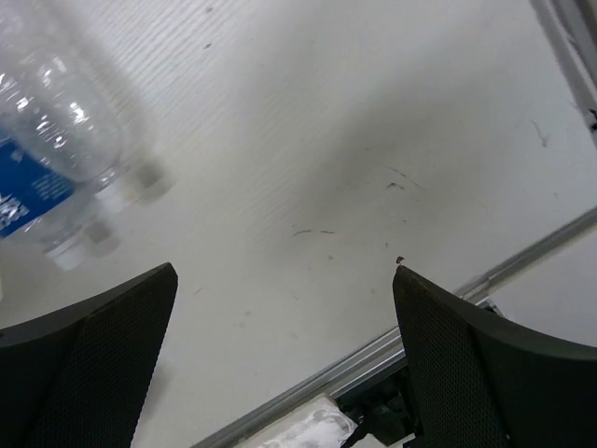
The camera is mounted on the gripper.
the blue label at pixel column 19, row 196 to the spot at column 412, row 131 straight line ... 28.3 cm.
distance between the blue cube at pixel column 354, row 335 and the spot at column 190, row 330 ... Not in the image.
